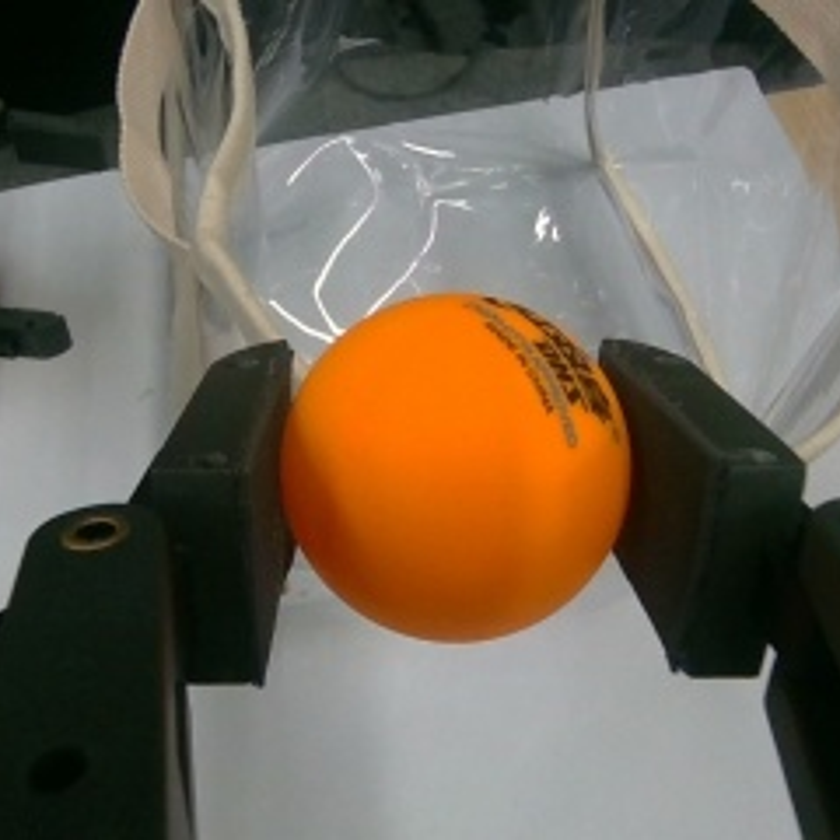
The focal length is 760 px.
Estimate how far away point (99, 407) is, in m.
0.369
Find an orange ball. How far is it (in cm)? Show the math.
Position in the image: (456, 491)
Opposite edges: (333, 345), (578, 590)
Size in pixels = √((578 − 333)² + (590 − 345)²) = 346 px
True size ≈ 4.1 cm
Distance = focal length × true size ÷ size in pixels = 760 × 4.1 ÷ 346 = 9.0 cm
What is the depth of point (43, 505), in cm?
34.7
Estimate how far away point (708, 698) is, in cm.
29.6
